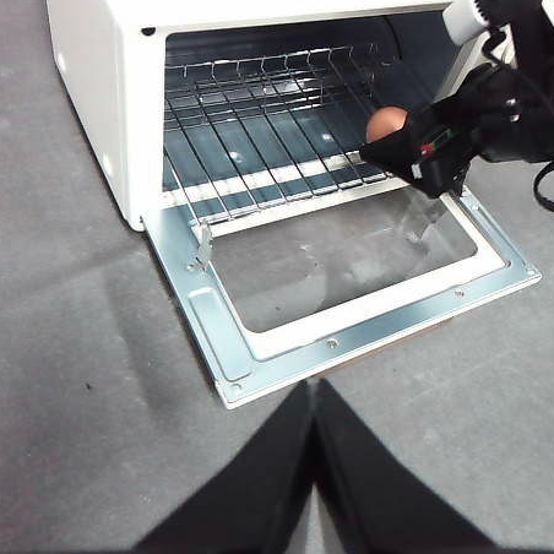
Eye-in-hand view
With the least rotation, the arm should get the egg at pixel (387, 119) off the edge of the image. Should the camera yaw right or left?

Left.

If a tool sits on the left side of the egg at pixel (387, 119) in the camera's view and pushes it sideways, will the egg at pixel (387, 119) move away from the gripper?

Yes.

